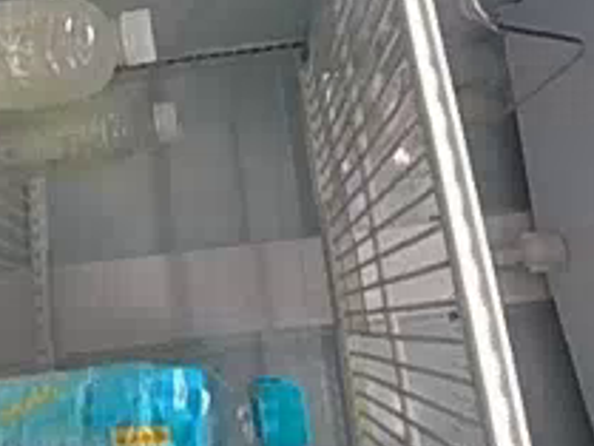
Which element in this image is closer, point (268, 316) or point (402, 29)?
point (402, 29)

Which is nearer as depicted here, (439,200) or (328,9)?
(439,200)

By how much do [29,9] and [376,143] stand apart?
0.707ft

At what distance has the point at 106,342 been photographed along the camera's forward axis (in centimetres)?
57.1

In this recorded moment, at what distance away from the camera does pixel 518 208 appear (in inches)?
24.53

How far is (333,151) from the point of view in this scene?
53.2 cm

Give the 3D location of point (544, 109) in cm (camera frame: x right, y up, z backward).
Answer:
(21.4, 10.2, -57.7)

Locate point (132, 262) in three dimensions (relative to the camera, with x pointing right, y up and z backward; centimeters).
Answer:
(-16.0, -3.9, -58.5)

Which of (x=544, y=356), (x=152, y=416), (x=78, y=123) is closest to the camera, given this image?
(x=152, y=416)

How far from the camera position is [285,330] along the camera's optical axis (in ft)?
1.94

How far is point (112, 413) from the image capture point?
0.859 feet

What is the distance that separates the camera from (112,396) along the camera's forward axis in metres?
0.27

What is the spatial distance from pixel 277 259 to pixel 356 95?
0.23m

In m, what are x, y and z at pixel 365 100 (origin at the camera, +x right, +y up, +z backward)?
(0.042, 0.078, -0.397)

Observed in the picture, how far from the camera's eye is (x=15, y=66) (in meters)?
0.31

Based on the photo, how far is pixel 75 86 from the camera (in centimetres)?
33.2

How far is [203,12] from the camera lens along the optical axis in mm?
520

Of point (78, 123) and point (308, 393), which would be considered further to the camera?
point (308, 393)

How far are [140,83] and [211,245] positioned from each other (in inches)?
7.20

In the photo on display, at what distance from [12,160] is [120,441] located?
0.866 ft

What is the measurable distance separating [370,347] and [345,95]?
193 mm

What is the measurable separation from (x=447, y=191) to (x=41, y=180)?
44.5cm

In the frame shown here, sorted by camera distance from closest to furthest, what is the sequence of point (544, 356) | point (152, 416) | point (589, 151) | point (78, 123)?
point (152, 416), point (78, 123), point (589, 151), point (544, 356)
